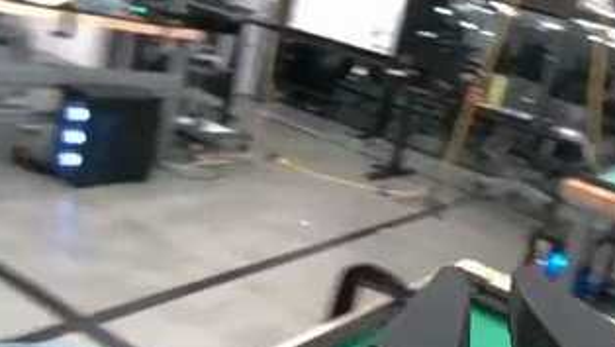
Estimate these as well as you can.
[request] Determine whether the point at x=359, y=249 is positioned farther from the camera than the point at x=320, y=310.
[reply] yes
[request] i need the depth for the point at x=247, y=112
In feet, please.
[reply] 17.8 feet
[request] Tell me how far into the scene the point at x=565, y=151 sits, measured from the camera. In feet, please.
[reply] 11.9 feet
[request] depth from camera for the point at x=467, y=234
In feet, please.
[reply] 12.3 feet
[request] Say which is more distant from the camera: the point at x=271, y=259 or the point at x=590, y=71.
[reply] the point at x=590, y=71
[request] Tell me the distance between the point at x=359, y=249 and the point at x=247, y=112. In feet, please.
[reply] 8.3 feet
